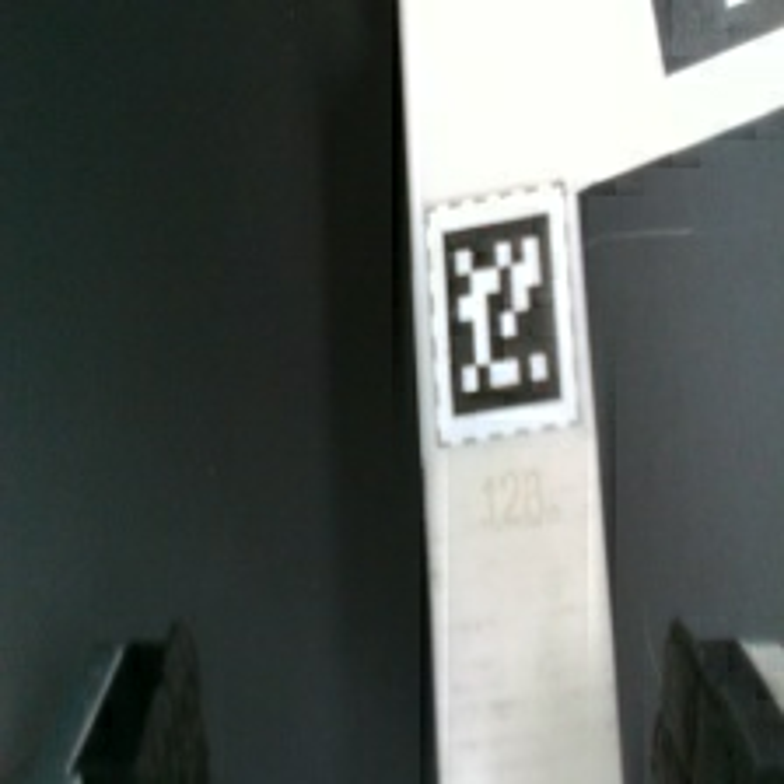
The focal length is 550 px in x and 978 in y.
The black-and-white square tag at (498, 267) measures 25 mm across.
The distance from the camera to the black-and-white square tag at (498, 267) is 103 mm.
